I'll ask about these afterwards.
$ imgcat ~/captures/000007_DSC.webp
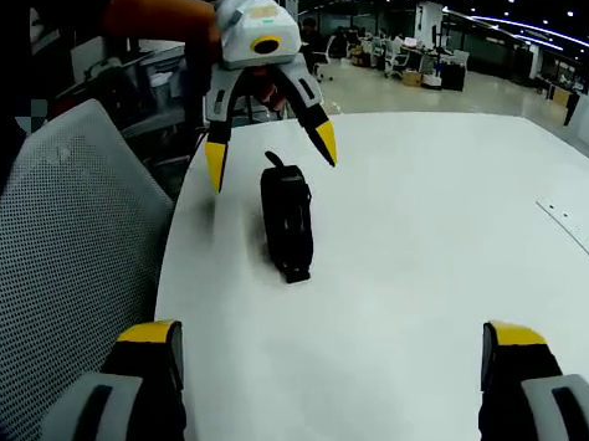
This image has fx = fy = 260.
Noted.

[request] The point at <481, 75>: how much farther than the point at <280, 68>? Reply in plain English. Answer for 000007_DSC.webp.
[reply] I'd say 377.9 centimeters.
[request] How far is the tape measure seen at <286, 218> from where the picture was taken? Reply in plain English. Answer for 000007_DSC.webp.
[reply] Estimated at 24.6 centimeters.
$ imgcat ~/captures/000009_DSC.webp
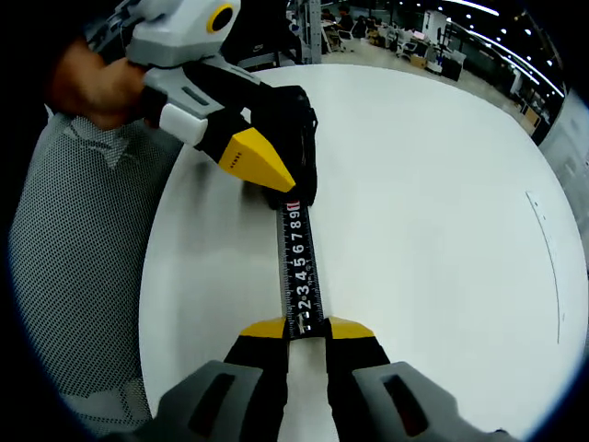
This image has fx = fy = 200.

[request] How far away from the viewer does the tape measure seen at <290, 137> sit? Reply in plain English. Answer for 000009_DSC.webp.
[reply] The depth is 12.3 centimeters.
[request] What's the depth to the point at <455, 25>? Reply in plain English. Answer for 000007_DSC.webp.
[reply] Depth: 378.3 centimeters.
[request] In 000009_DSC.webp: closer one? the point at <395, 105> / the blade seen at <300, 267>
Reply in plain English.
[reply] the blade seen at <300, 267>
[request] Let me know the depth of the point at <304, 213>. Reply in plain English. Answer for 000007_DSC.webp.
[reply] Roughly 25.0 centimeters from the viewpoint.
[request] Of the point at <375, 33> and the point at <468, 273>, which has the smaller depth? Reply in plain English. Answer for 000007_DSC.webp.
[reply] It's the point at <468, 273>.
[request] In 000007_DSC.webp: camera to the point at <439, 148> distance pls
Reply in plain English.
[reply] The point at <439, 148> sits about 46.8 centimeters away.
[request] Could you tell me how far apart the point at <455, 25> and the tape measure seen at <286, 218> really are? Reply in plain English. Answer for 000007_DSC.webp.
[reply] Around 653.6 centimeters.
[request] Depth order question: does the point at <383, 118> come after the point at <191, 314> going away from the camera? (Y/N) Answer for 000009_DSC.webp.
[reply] Y
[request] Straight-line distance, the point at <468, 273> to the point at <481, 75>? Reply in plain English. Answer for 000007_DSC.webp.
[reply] Estimated: 627.2 centimeters.
